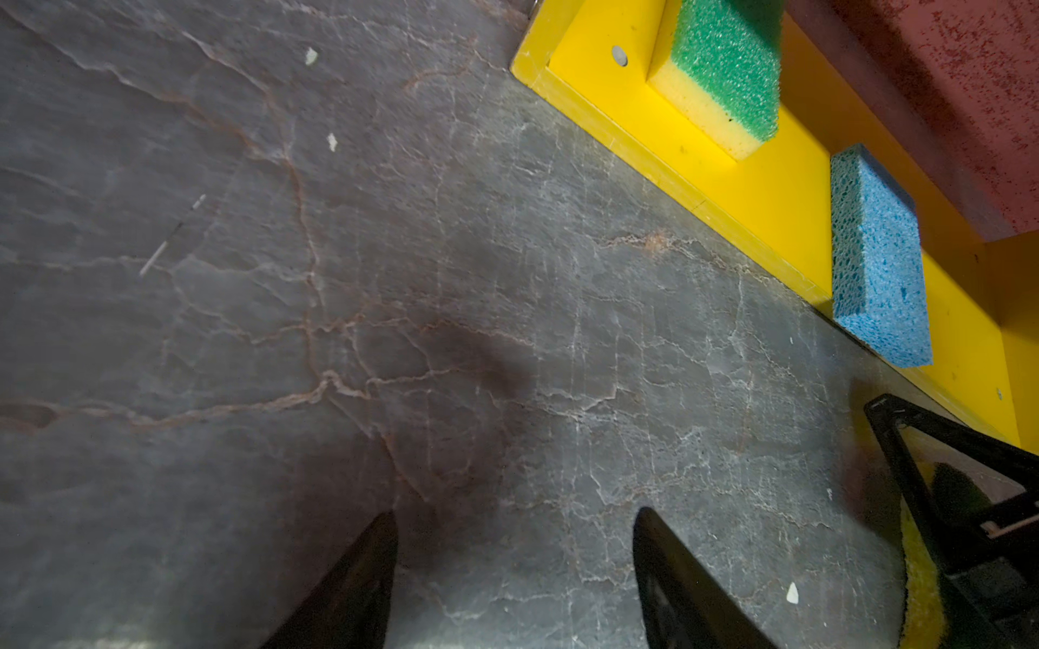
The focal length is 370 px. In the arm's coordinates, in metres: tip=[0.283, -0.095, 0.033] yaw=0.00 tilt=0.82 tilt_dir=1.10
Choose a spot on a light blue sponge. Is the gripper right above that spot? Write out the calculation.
Light blue sponge: at (878, 264)
Going straight down, the gripper lands at: (476, 511)
Error right in the picture ~ 0.240 m
Error up in the picture ~ 0.109 m
Picture right, in the arm's axes = (cos(yaw), sin(yaw)) = (cos(0.00), sin(0.00)) = (1.000, 0.000)
Picture up, in the arm's axes = (-sin(yaw), cos(yaw)) = (0.000, 1.000)
Move = error right * picture right + error up * picture up = 0.240 * (1.000, 0.000) + 0.109 * (0.000, 1.000) = (0.240, 0.109) m
Target = tip + move = (0.283, -0.095) + (0.240, 0.109) = (0.523, 0.014) m
Length of the move = sqrt(0.240**2 + 0.109**2) = 0.264 m
Lined up (within 0.02 m)? 0.264 >= 0.02, so no
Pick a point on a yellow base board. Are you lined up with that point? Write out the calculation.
Yellow base board: at (763, 197)
Going straight down, the gripper lands at: (476, 511)
Error right in the picture ~ 0.163 m
Error up in the picture ~ 0.139 m
Picture right, in the arm's axes = (cos(yaw), sin(yaw)) = (cos(0.00), sin(0.00)) = (1.000, 0.000)
Picture up, in the arm's axes = (-sin(yaw), cos(yaw)) = (0.000, 1.000)
Move = error right * picture right + error up * picture up = 0.163 * (1.000, 0.000) + 0.139 * (0.000, 1.000) = (0.163, 0.139) m
Target = tip + move = (0.283, -0.095) + (0.163, 0.139) = (0.446, 0.044) m
Length of the move = sqrt(0.163**2 + 0.139**2) = 0.214 m
Lined up (within 0.02 m)? 0.214 >= 0.02, so no
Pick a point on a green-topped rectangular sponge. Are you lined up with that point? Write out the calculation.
Green-topped rectangular sponge: at (716, 52)
Going straight down, the gripper lands at: (476, 511)
Error right in the picture ~ 0.103 m
Error up in the picture ~ 0.183 m
Picture right, in the arm's axes = (cos(yaw), sin(yaw)) = (cos(0.00), sin(0.00)) = (1.000, 0.000)
Picture up, in the arm's axes = (-sin(yaw), cos(yaw)) = (0.000, 1.000)
Move = error right * picture right + error up * picture up = 0.103 * (1.000, 0.000) + 0.183 * (0.000, 1.000) = (0.103, 0.183) m
Target = tip + move = (0.283, -0.095) + (0.103, 0.183) = (0.386, 0.088) m
Length of the move = sqrt(0.103**2 + 0.183**2) = 0.210 m
Lined up (within 0.02 m)? 0.210 >= 0.02, so no
